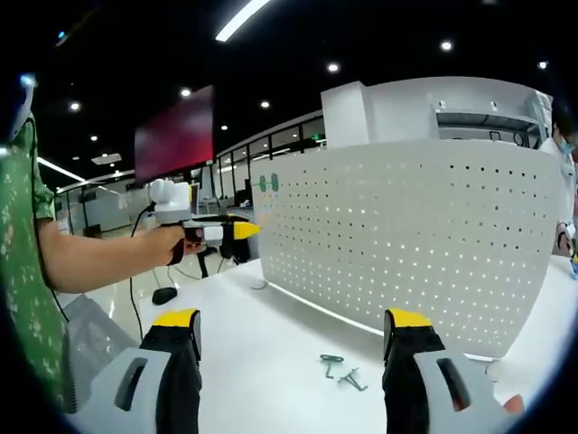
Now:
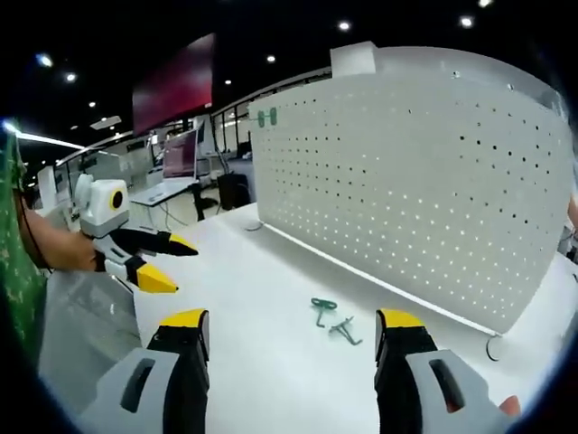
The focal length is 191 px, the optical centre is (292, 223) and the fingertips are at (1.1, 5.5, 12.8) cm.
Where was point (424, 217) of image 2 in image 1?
[422, 263]
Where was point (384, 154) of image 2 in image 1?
[381, 208]
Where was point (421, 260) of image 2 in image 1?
[421, 301]
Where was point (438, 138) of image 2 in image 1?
[430, 190]
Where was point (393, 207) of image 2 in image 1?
[392, 257]
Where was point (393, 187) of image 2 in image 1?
[391, 239]
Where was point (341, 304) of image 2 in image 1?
[347, 358]
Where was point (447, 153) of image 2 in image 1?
[439, 201]
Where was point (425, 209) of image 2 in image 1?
[422, 255]
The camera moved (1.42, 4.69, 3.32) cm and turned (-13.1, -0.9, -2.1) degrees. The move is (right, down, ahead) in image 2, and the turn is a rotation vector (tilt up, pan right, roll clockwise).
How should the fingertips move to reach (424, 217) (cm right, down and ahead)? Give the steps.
Match in image 1: (422, 263)
Lens distortion: too large to triangulate
Estimated depth: about 23.2 cm
Right of the camera: about 19.5 cm
Down from the camera: about -0.9 cm
Offset = (right, down, depth) - fingertips = (19.5, -0.9, 23.2) - (1.1, 5.5, 12.8) = (18.4, -6.4, 10.4) cm
Between the fingers? no
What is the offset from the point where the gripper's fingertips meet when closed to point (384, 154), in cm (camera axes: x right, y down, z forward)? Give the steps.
Match in image 1: (381, 208)
Lens distortion: too large to triangulate
Estimated depth: about 25.2 cm
Right of the camera: about 13.9 cm
Down from the camera: about -10.5 cm
Offset = (right, down, depth) - fingertips = (13.9, -10.5, 25.2) - (1.1, 5.5, 12.8) = (12.8, -16.0, 12.4) cm
Between the fingers? no
